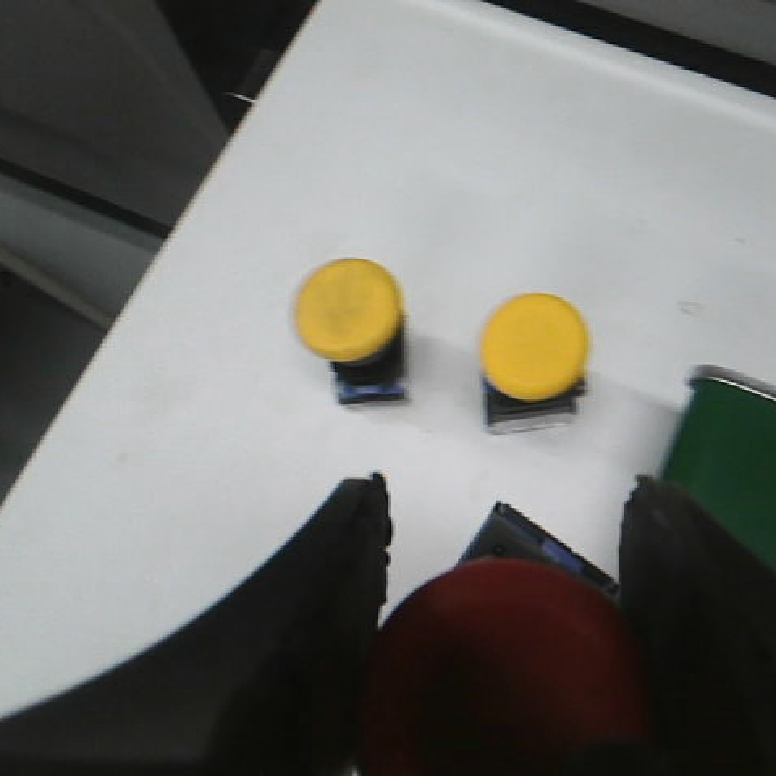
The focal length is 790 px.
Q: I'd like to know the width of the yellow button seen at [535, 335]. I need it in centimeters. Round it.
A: Approximately 4 cm.
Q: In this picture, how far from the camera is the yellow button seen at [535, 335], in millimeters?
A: Approximately 269 mm.
